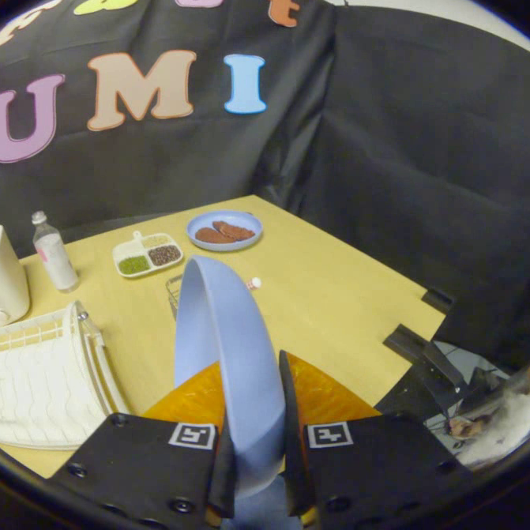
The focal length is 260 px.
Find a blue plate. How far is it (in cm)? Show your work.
Position in the image: (238, 219)
Endpoints: (186, 231), (262, 231)
Size in the image = 262 - 186 = 76 px
Real size: about 21.8 cm
Depth = focal length * real size / size in the image = 260 * 21.8 / 76 = 74.6 cm
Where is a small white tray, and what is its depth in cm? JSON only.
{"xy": [133, 248], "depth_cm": 62.1}
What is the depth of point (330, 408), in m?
0.08
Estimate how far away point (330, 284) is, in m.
0.56
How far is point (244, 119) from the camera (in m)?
0.86
